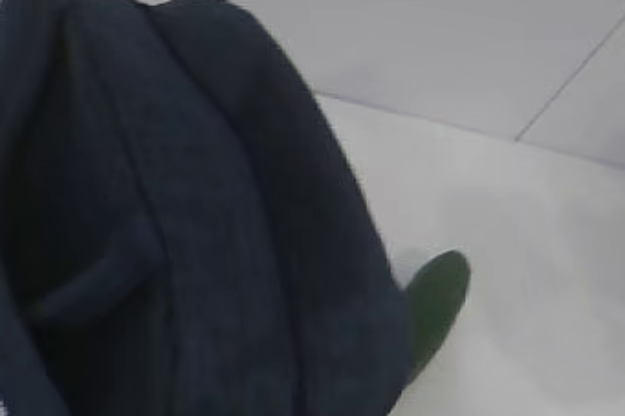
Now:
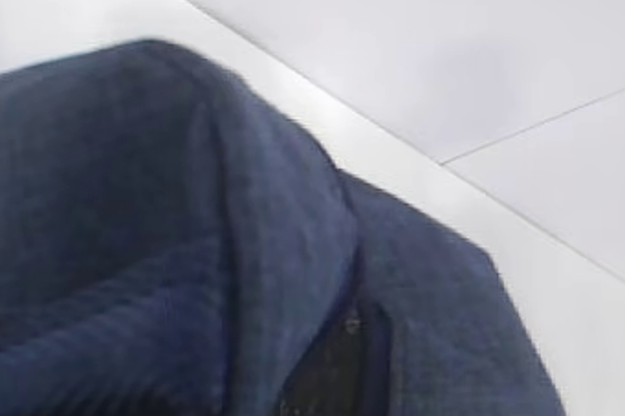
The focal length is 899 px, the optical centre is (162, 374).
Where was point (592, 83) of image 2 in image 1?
[594, 26]
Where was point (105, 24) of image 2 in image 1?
hidden
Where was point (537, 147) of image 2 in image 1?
[581, 94]
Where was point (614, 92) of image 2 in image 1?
[615, 26]
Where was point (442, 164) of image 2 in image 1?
[512, 136]
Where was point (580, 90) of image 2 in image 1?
[587, 35]
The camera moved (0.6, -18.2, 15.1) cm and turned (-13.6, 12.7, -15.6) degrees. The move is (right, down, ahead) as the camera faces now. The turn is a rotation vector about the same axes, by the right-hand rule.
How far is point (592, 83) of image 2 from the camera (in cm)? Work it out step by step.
Match in image 1: (594, 26)
Lens distortion: small
Corrected for the turn = (594, 26) rotated by (13.6, -12.7, 15.6) degrees = (508, -88)
Disparity in y = -88 - 83 = -171 px
Pixels from centre = -88 - 374 = -462 px
Depth = (focal length × move down - pixels from centre × move ahead) / disparity = (899 × (-18.2) - (-462) × 15.1) / (-171) = (-16361.8 - (-6976.2)) / (-171) = -9385.6 / (-171) = 54.9 cm
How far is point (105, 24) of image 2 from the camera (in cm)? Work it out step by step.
Match in image 1: hidden, so can't triangulate
Depth ≈ 43.2 cm
